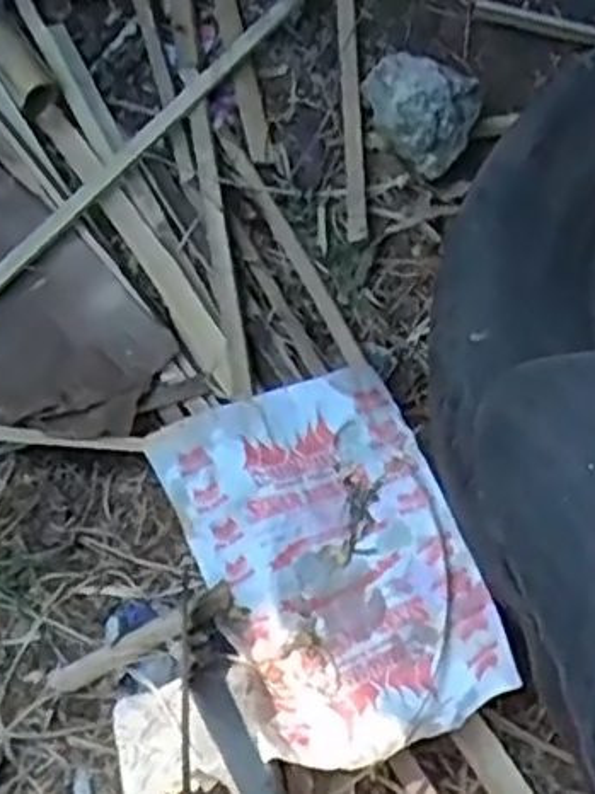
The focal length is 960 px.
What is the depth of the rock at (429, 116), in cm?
91.1
